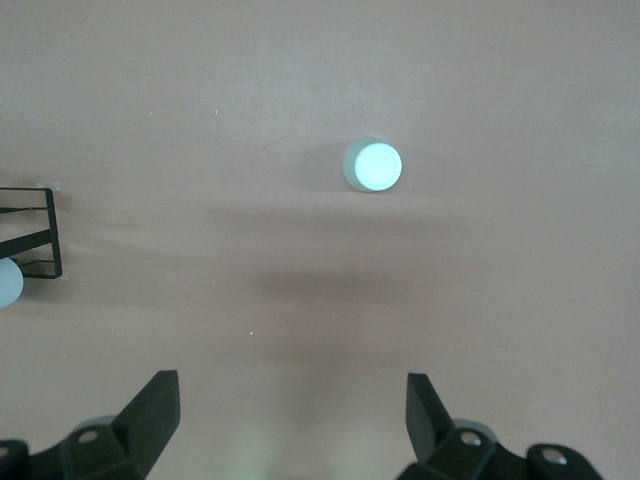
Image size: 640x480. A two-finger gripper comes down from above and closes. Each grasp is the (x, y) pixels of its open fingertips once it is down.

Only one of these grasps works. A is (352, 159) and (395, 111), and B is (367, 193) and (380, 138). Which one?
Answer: B

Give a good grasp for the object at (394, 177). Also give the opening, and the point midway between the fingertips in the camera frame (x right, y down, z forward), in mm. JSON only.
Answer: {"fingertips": [[364, 196], [383, 135]], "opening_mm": 79, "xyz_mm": [65, -96, 493]}

